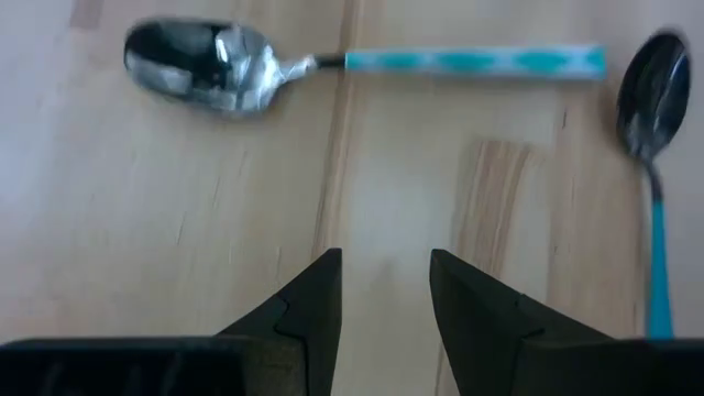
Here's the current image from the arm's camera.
Operator: When packing items in order from the camera's right side to its left side, would the gripper be packed after the striped handle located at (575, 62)?
1. yes
2. no
Robot: 1
Operator: To hold on to the striped handle for as long as possible while panning, which way should the camera go, left or right?
1. left
2. right
Robot: 2
